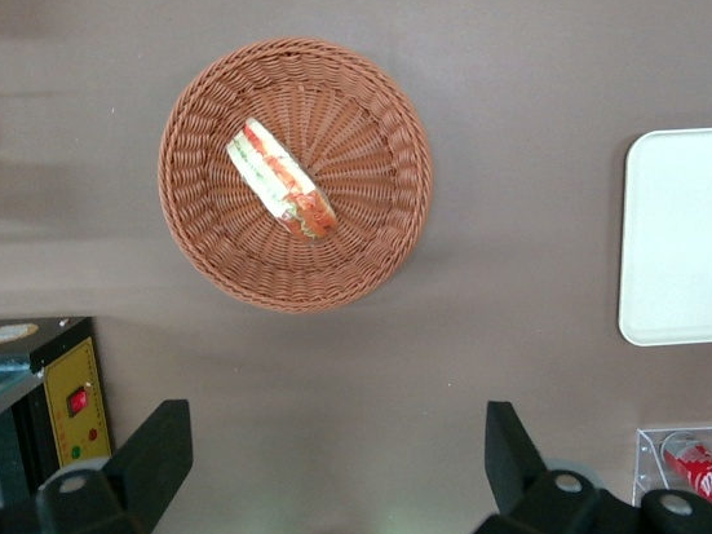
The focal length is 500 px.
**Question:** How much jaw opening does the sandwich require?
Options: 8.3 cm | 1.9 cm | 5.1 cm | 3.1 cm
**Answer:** 5.1 cm

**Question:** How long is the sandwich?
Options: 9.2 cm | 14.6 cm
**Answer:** 14.6 cm

